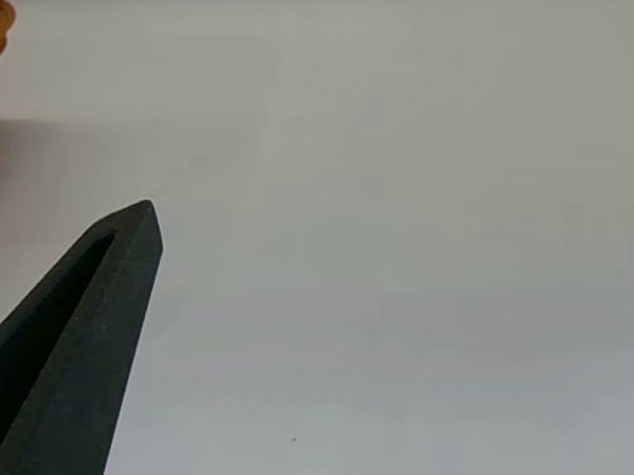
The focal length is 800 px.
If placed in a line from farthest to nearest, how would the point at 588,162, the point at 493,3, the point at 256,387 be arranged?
the point at 493,3
the point at 588,162
the point at 256,387

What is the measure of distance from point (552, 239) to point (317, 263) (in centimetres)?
13.2

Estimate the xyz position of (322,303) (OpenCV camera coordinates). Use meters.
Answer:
(0.003, 0.034, 0.407)

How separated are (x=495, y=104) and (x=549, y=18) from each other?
165 millimetres

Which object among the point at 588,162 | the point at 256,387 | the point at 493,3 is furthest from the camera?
the point at 493,3

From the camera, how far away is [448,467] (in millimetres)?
328

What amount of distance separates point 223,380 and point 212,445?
0.121 feet

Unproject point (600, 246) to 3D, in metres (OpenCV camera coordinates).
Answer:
(0.156, 0.005, 0.433)

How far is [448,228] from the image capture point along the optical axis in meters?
0.449

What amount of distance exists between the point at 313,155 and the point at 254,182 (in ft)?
0.150

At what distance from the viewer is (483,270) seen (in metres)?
0.421

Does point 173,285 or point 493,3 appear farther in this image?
point 493,3

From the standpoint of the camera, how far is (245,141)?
530 mm

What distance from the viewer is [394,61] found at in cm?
61.6

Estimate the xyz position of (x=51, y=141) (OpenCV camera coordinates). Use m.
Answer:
(-0.181, -0.066, 0.539)

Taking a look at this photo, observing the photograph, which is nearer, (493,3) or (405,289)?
(405,289)

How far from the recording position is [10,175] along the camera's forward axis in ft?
1.674

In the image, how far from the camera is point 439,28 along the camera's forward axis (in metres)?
0.664

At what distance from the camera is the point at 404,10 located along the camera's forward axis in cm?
69.3

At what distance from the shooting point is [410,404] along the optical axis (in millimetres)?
354

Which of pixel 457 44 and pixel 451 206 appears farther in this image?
pixel 457 44

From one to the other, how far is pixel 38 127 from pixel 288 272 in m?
0.244

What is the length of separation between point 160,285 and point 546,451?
21.4 cm
